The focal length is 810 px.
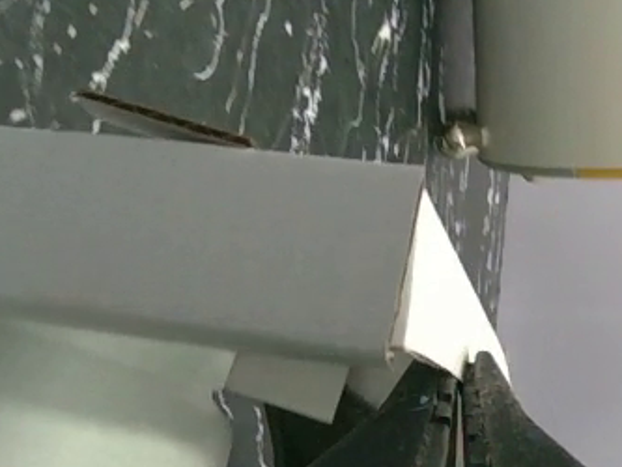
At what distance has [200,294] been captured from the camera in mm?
112

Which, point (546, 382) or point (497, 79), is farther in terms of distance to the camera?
point (546, 382)

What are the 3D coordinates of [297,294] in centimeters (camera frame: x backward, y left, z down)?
(-10.8, 0.1, 0.8)

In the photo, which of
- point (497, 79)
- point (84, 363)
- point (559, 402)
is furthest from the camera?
point (559, 402)

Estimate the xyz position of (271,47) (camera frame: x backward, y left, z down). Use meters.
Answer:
(-0.304, 0.012, -0.067)

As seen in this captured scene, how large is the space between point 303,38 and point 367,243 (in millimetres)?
237

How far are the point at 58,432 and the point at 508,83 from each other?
1.323 ft

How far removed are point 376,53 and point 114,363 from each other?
0.256 meters

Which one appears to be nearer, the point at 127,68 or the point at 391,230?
the point at 391,230

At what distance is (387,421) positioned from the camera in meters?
0.105

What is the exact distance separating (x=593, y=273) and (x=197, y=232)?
79.0 centimetres

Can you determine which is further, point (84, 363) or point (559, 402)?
point (559, 402)

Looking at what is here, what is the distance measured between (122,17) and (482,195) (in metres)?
0.539

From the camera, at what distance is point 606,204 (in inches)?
34.02

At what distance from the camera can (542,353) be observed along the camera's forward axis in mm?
820

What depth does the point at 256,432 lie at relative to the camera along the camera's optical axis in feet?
0.941

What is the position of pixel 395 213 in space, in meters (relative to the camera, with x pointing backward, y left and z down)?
(-0.110, -0.012, -0.003)

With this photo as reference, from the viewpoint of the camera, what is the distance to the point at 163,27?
0.780 feet

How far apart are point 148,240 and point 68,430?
9.9cm

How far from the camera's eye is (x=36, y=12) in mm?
192

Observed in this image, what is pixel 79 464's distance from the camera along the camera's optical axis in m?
0.202

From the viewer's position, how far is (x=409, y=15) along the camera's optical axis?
0.480 meters

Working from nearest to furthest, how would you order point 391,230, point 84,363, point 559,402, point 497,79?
1. point 391,230
2. point 84,363
3. point 497,79
4. point 559,402
